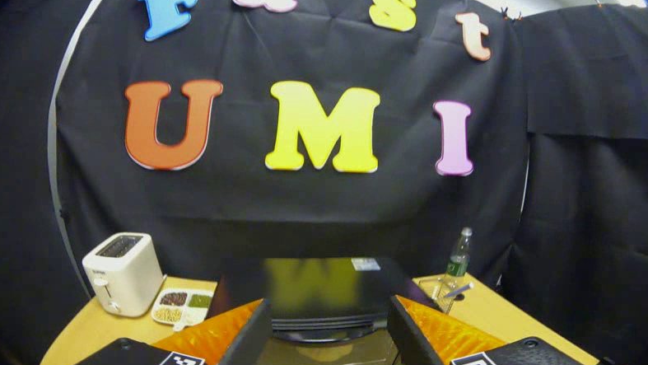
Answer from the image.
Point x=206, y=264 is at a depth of 64.6 centimetres.
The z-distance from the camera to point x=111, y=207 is 55.0 centimetres.
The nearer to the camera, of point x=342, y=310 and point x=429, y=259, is point x=342, y=310.
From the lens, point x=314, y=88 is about 69.3 centimetres away.
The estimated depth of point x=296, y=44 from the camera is 66.4 centimetres.
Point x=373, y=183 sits 73.5 centimetres from the camera.
